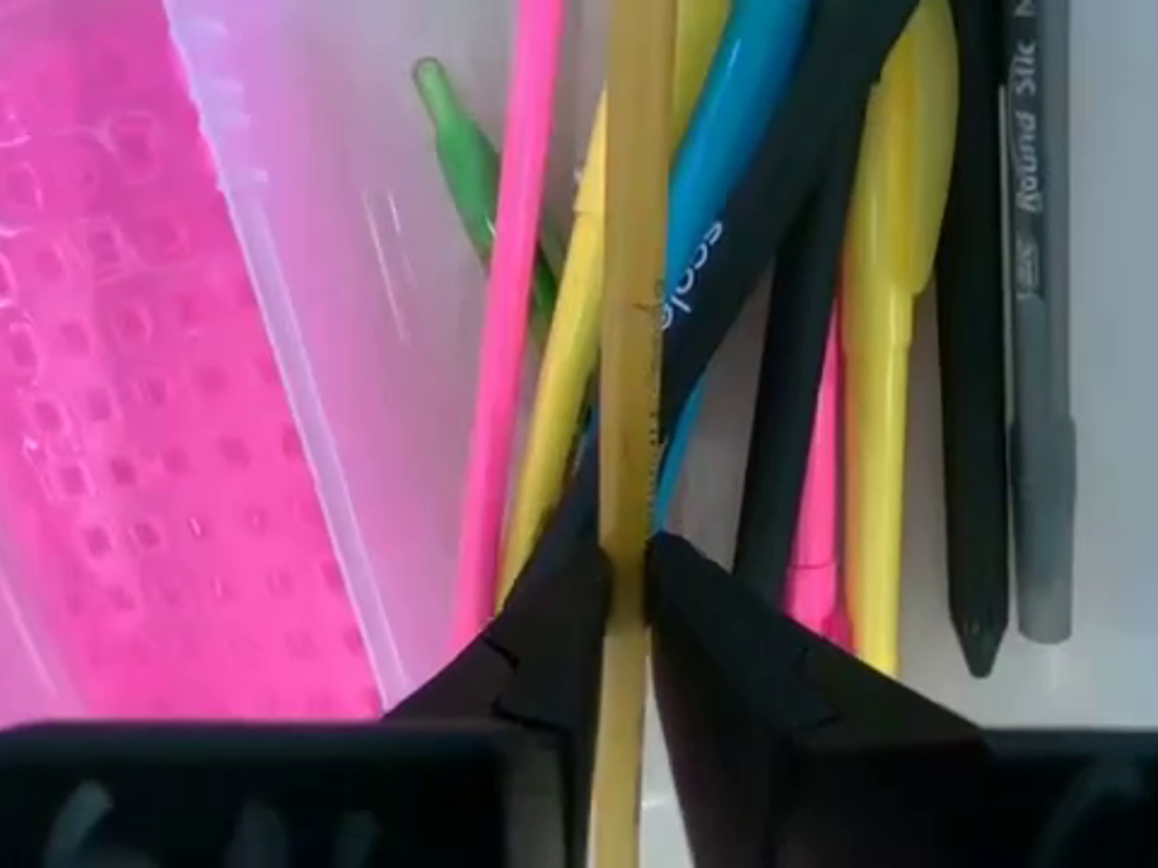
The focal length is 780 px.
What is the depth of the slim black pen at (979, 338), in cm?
13.2
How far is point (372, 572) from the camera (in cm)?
13.9
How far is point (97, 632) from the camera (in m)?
0.21
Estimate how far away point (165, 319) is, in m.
0.17
